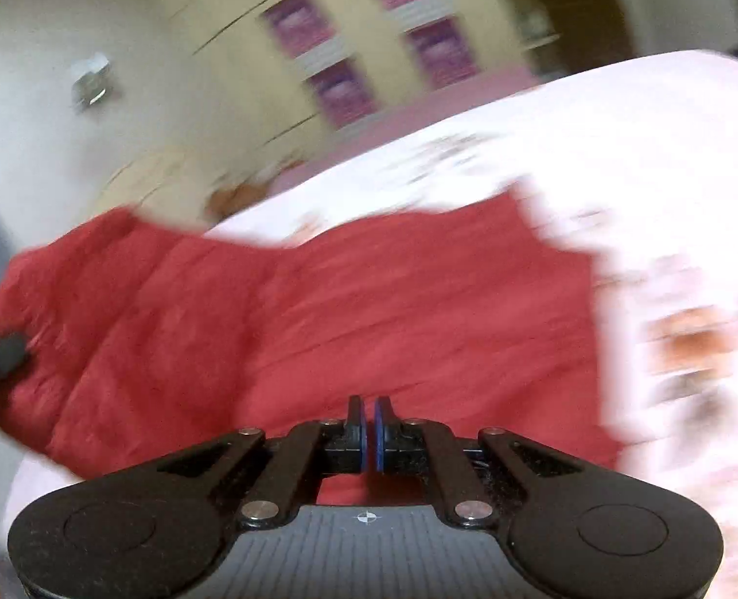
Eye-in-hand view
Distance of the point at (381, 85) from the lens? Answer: Around 2.23 m.
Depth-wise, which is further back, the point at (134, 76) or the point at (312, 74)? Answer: The point at (312, 74).
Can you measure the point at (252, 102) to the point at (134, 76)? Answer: Around 0.97 m.
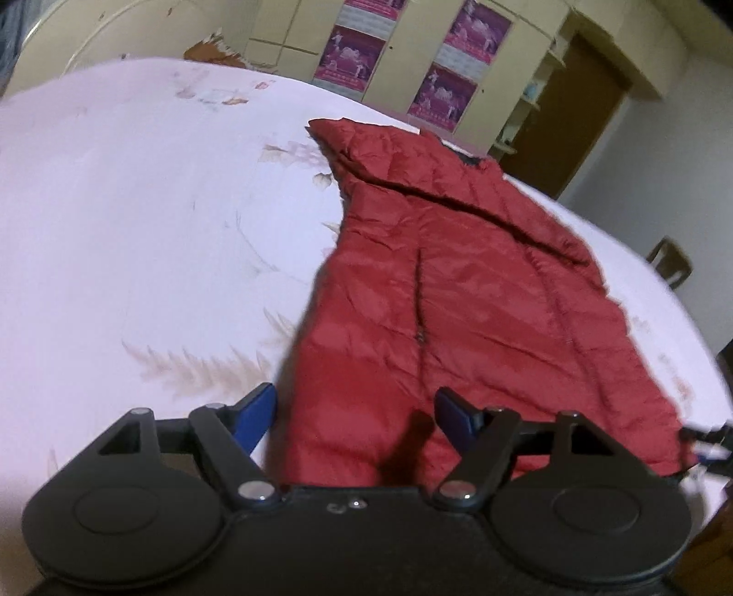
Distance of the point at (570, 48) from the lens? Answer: Around 2.10 m.
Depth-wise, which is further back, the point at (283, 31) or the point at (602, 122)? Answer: The point at (602, 122).
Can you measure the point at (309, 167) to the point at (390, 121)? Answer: Around 0.36 m.
